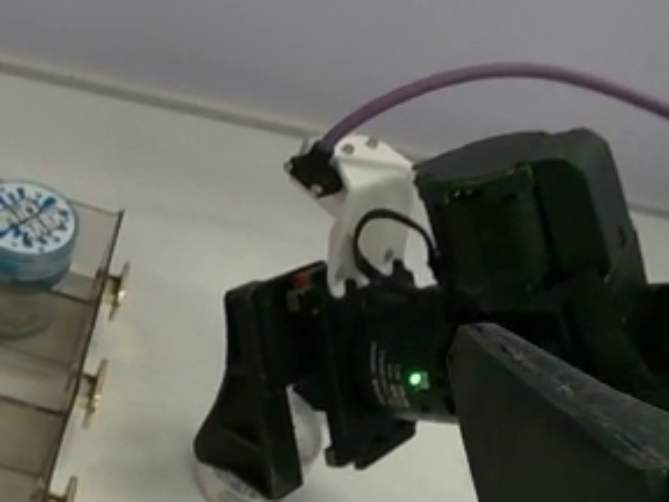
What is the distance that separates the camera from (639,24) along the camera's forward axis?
83.6 centimetres

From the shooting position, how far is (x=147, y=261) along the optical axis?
62.0cm

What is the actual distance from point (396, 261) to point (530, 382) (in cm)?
29.6

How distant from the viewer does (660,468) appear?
8.9 cm

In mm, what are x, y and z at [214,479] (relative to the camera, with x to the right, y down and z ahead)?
(-67, 127, 502)

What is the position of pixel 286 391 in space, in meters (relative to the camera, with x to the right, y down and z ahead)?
(-0.023, 0.066, 0.428)

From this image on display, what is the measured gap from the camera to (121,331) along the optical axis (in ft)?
1.861

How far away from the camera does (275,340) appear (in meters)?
0.420

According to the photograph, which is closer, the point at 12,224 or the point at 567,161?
the point at 567,161

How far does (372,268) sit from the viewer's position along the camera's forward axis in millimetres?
407

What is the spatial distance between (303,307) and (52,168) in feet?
1.023

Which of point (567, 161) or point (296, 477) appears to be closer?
point (567, 161)

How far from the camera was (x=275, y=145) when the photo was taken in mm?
779

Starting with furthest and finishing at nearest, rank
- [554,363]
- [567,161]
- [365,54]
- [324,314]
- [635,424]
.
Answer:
[365,54] → [324,314] → [567,161] → [554,363] → [635,424]

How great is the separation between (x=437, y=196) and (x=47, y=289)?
0.829 ft

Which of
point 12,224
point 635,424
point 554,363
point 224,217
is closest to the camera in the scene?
point 635,424

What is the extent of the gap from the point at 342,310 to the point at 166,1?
427 mm

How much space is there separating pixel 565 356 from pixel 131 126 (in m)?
0.477

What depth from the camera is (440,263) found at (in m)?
0.361

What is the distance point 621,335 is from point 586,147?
0.067 meters

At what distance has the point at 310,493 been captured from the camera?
541 millimetres

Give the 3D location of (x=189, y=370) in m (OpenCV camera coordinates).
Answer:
(-0.092, 0.075, 0.569)

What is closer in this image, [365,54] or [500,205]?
[500,205]
